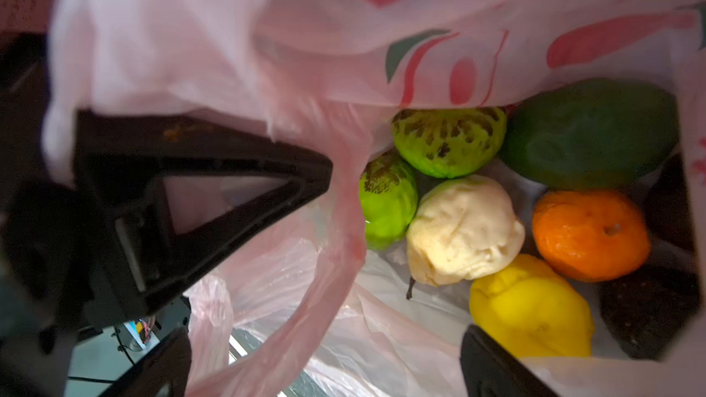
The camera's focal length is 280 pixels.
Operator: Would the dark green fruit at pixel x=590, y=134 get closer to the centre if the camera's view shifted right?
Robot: yes
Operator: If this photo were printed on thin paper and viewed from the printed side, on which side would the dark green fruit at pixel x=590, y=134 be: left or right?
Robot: right
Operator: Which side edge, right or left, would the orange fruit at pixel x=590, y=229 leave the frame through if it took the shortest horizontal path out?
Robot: right
